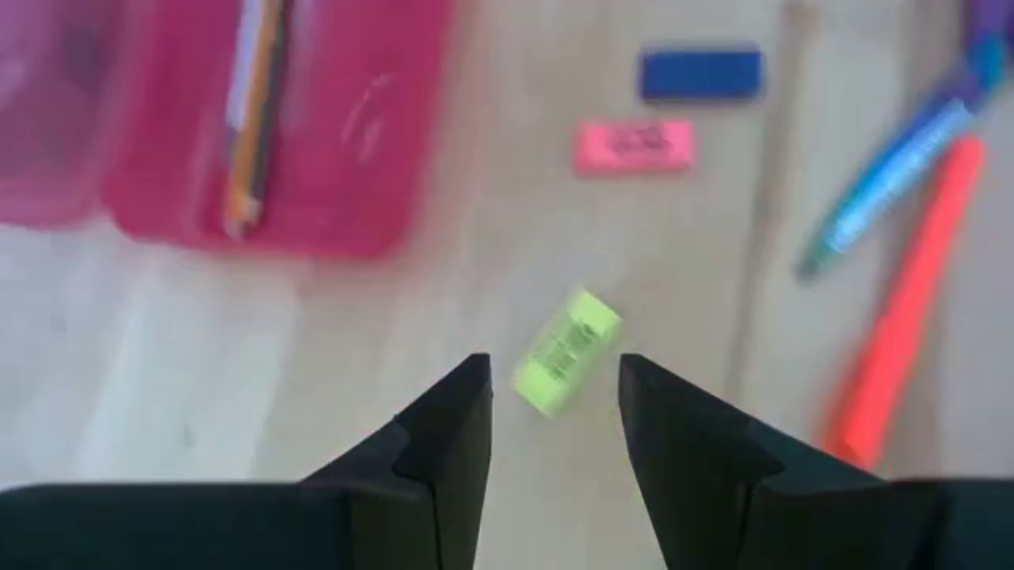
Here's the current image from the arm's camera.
<question>Determine whether the small yellow-green eraser at <567, 352> is narrower than 1 centimeter. (yes/no)</question>
<answer>No.</answer>
<question>What's the depth to the blue eraser at <701, 73>?</question>
<answer>Around 21.3 centimeters.</answer>
<question>Along its longest axis, how long is the blue eraser at <701, 73>?</question>
<answer>Around 5.0 centimeters, longest side.</answer>
<question>How far does the camera sit from the small yellow-green eraser at <567, 352>?</question>
<answer>Somewhere near 20.3 centimeters.</answer>
<question>What's the biggest dimension of the pink eraser at <634, 146>?</question>
<answer>4.8 centimeters or so.</answer>
<question>how long is the small yellow-green eraser at <567, 352></question>
<answer>I'd guess 5.0 centimeters.</answer>
